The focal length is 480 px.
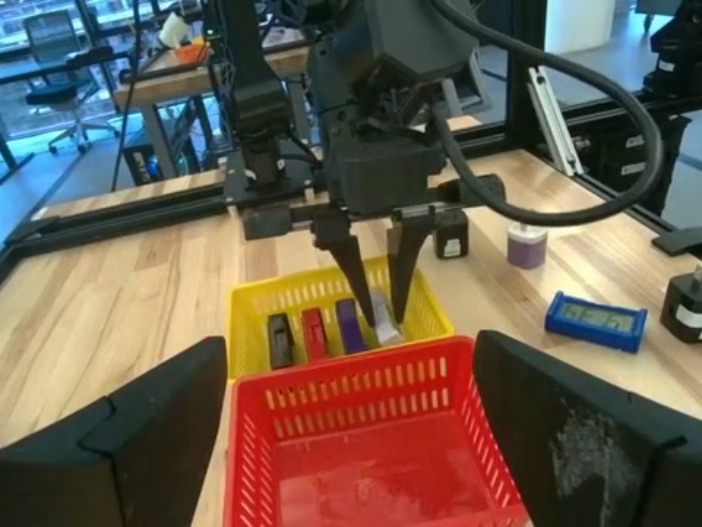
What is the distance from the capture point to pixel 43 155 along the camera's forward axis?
4.23m

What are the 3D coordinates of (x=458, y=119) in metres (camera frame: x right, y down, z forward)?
(0.178, -0.240, 0.808)

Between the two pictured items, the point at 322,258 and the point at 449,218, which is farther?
the point at 322,258

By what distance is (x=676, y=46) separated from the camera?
26.47 inches

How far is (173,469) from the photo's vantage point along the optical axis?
72mm

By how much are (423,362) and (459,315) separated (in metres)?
0.12

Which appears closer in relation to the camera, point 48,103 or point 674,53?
point 674,53

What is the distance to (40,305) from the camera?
0.51 m

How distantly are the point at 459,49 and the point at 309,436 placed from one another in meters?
0.26

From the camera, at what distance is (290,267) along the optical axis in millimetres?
512

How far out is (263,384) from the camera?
0.966 feet

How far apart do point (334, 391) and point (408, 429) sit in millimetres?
57

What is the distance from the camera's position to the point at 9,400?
38.9 centimetres

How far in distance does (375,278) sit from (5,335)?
399 mm

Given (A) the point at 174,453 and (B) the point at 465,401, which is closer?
(A) the point at 174,453

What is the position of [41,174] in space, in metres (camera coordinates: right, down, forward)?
(-2.588, -0.742, 3.748)

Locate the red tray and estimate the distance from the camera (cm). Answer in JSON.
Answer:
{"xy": [354, 425], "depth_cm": 31.8}

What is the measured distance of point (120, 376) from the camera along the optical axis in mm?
397
